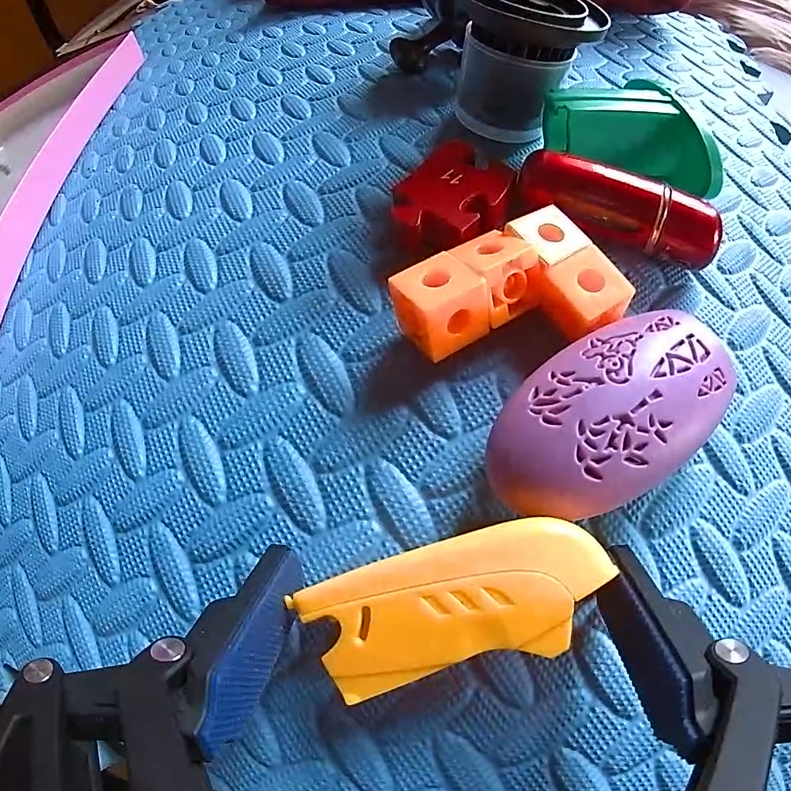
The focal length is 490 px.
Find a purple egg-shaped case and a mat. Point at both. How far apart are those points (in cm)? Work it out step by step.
Purple egg-shaped case: at (610, 412), depth ≈ 10.8 cm
Mat: at (181, 380), depth ≈ 14.3 cm
Difference in the image plane ≈ 12.5 cm
Depth difference = 14.3 − 10.8 = 3.5 cm
Distance = √(difference in the image plane² + depth difference²) = √(12.5² + 3.5²) = 13.0 cm
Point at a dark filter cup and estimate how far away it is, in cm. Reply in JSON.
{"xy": [522, 63], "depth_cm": 14.1}
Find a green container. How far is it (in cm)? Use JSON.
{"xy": [634, 134], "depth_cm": 15.1}
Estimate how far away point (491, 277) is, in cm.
12.8
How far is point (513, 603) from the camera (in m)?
0.09
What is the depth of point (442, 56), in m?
0.22
